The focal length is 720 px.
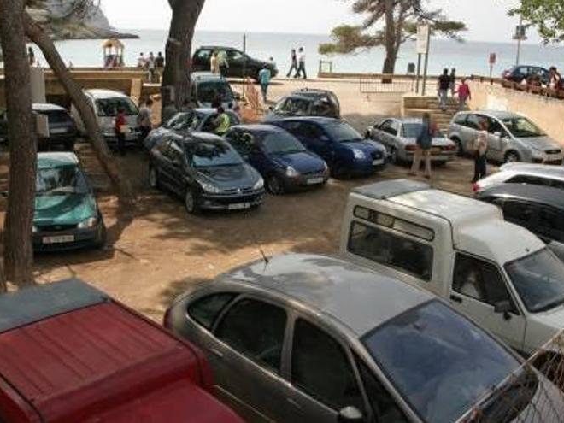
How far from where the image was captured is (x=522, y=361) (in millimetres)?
6136

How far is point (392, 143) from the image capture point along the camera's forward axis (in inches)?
829

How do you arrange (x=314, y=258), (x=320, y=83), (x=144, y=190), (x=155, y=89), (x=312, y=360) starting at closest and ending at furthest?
(x=312, y=360), (x=314, y=258), (x=144, y=190), (x=155, y=89), (x=320, y=83)

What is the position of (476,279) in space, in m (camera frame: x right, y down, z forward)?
(2.28, 0.79, 8.52)

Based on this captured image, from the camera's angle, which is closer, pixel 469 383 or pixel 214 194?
pixel 469 383

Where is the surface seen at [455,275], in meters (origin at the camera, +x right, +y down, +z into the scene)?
(2.06, 0.76, 8.64)

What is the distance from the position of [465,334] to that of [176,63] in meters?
17.7

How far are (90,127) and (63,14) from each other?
37.8ft

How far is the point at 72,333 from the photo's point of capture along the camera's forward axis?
188 inches

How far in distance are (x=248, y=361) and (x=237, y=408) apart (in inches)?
17.8

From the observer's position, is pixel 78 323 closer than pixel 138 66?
Yes

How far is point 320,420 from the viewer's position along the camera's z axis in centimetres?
559

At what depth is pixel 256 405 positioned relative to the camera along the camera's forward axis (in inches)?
241

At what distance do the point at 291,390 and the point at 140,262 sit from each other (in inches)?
299

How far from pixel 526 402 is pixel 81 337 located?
3.36 meters

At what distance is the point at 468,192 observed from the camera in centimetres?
1828

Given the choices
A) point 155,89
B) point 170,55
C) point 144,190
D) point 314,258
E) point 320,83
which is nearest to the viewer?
point 314,258

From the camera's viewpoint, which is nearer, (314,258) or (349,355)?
(349,355)

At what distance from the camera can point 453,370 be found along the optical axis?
568 centimetres

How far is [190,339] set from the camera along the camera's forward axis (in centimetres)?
681

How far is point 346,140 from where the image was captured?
19.2m

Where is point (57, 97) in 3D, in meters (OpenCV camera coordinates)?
(-8.98, -4.55, 28.28)

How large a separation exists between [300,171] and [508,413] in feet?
39.7
